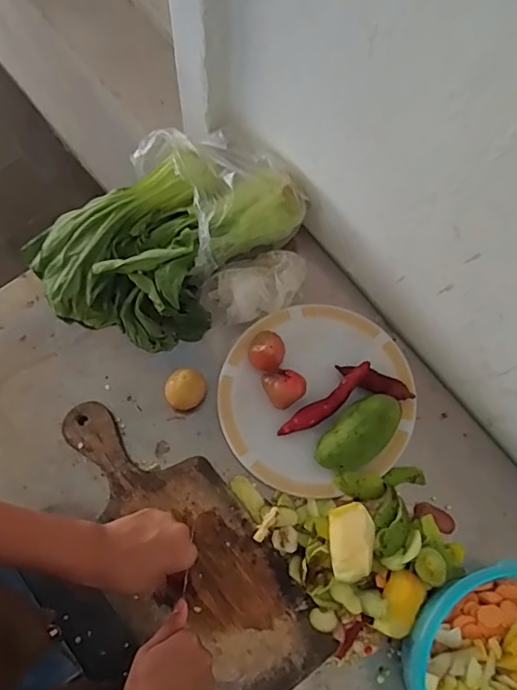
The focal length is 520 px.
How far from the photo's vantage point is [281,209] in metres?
0.60

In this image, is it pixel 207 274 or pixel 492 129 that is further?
pixel 207 274

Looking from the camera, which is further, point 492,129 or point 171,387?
point 171,387

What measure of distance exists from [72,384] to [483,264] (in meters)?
0.45

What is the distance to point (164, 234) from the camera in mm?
616

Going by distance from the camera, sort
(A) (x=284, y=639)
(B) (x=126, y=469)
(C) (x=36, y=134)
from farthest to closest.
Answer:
1. (C) (x=36, y=134)
2. (B) (x=126, y=469)
3. (A) (x=284, y=639)

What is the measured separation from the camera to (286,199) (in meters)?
0.60

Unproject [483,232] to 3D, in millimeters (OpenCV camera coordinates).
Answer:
(182, -90, 440)

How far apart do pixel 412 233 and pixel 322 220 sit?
5.48 inches

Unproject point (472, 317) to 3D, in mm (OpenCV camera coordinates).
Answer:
(205, -24, 510)

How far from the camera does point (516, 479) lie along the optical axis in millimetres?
583

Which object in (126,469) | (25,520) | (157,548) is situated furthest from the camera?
(126,469)

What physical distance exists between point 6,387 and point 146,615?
30.5cm

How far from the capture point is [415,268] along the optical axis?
54.4 cm

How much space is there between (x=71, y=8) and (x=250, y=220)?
69.9 centimetres

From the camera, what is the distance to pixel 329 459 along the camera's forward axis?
546 mm

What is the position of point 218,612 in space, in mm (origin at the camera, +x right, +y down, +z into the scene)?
(-42, 275, 504)

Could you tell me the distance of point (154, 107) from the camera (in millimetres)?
933

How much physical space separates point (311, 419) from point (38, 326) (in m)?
0.34

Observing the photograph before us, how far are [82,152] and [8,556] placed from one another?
4.926ft

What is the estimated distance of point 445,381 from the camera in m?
0.62

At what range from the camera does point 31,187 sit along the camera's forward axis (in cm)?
159.2
